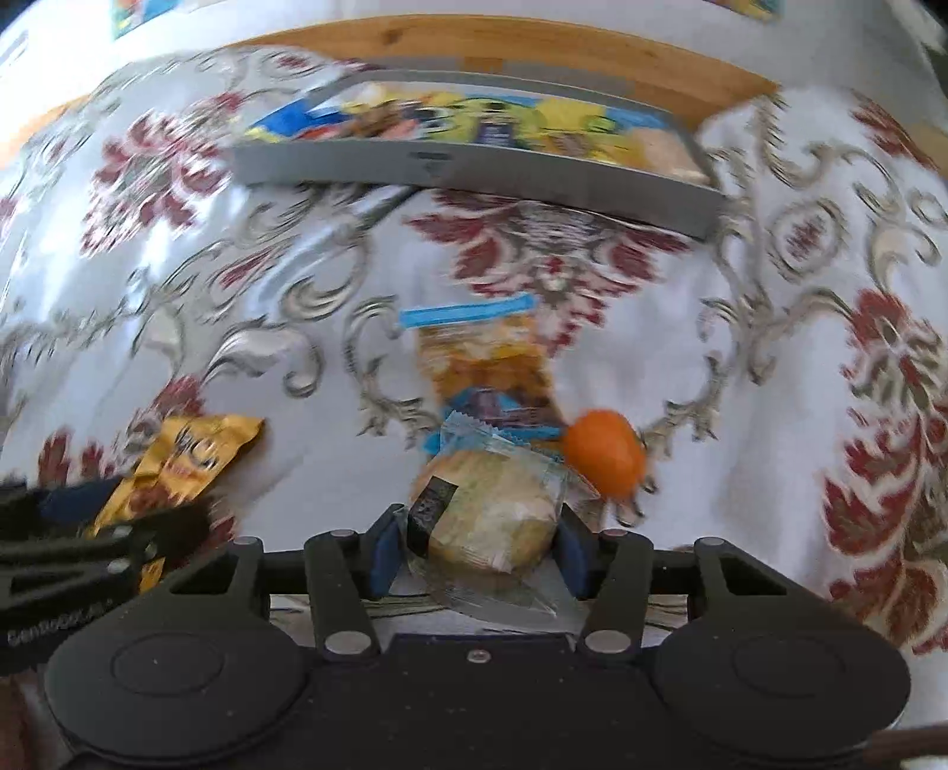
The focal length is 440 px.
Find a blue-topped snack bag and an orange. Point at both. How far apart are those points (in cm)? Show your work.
Blue-topped snack bag: pixel (481, 354), depth ≈ 21.5 cm
Orange: pixel (604, 448), depth ≈ 16.1 cm
Gap in the image plane ≈ 6.1 cm
Depth gap = 21.5 - 16.1 = 5.4 cm
Total distance = sqrt(gap in the image plane^2 + depth gap^2) = sqrt(6.1^2 + 5.4^2) = 8.1 cm
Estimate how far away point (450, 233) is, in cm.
24.4
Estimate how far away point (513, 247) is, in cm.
23.4
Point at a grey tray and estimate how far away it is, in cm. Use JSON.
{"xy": [630, 193], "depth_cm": 23.5}
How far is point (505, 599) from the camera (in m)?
0.119
